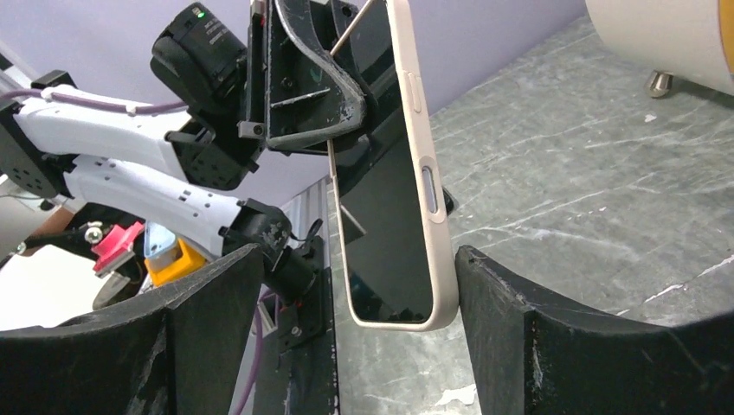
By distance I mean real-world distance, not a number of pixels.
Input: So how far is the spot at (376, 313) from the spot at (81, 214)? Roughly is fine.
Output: 145 centimetres
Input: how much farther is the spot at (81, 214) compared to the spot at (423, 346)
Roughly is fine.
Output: 87 centimetres
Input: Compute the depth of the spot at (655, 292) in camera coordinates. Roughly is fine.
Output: 29 centimetres
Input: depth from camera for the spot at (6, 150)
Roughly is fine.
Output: 39 centimetres
